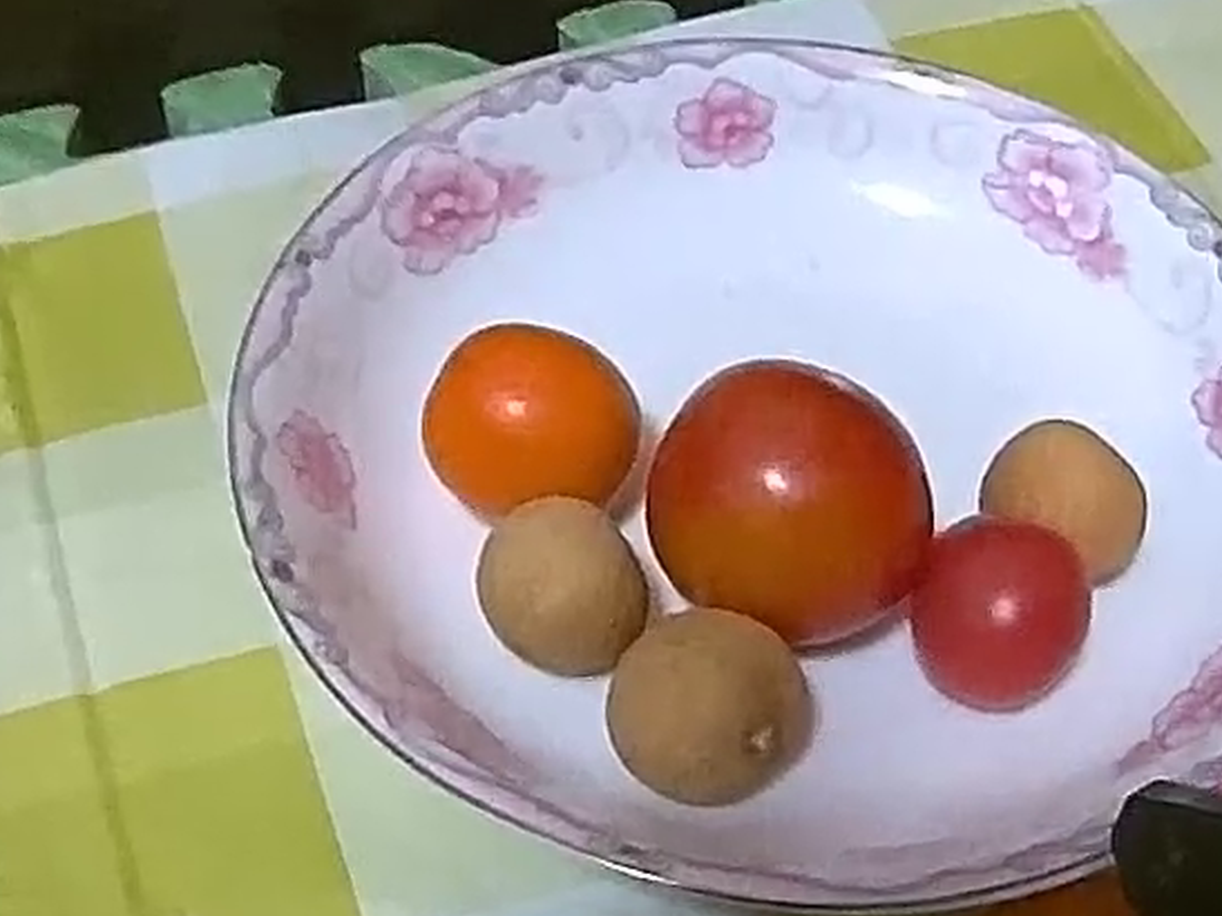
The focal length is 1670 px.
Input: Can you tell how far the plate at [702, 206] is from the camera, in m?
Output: Depth: 0.314 m.
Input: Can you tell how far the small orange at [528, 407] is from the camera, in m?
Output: Depth: 0.258 m.
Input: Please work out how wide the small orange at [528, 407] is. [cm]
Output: Something like 3.4 cm.
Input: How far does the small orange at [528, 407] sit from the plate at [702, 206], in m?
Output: 0.082 m or so.
